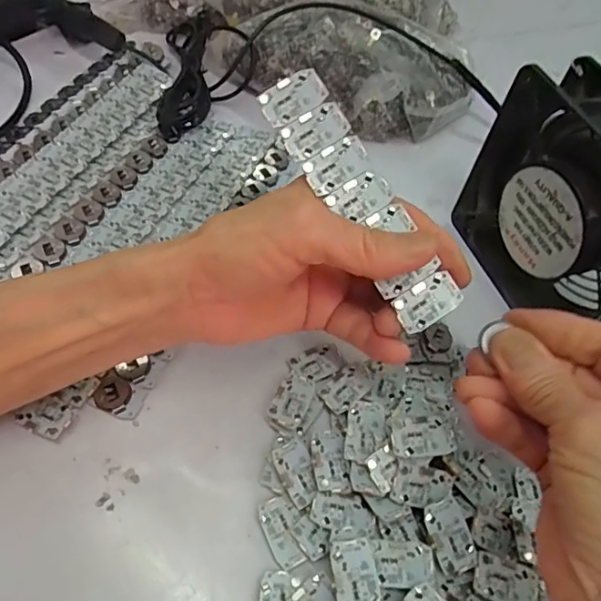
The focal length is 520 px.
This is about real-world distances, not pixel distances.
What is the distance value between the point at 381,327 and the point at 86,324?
0.125 m

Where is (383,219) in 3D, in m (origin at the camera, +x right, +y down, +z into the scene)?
(0.037, -0.035, 0.230)

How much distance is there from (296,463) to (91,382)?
0.361 feet

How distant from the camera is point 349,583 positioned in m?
0.213

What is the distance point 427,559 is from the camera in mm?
222

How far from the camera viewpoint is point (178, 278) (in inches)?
8.41

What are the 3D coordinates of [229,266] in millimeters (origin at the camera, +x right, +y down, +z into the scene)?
(-28, -14, 212)

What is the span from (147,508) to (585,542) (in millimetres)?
177

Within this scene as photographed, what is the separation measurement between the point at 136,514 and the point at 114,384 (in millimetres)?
64

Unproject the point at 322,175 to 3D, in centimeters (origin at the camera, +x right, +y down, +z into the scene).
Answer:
(1.0, -5.5, 23.0)

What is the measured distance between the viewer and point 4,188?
0.322 m

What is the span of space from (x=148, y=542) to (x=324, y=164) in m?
0.184

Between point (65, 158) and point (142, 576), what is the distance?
25.9cm

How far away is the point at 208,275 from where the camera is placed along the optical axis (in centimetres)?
21.4

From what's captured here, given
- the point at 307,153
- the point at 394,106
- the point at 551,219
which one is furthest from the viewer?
the point at 394,106

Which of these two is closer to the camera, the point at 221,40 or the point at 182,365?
the point at 182,365

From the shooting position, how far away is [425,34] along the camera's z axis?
413 mm

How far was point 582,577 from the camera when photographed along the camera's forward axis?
0.535ft

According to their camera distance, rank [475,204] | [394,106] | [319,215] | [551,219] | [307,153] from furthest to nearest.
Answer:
1. [394,106]
2. [475,204]
3. [551,219]
4. [307,153]
5. [319,215]

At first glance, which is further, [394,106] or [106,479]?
[394,106]

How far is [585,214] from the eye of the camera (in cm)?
25.5

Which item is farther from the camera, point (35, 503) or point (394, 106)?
point (394, 106)

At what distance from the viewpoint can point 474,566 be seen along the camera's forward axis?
0.226 metres
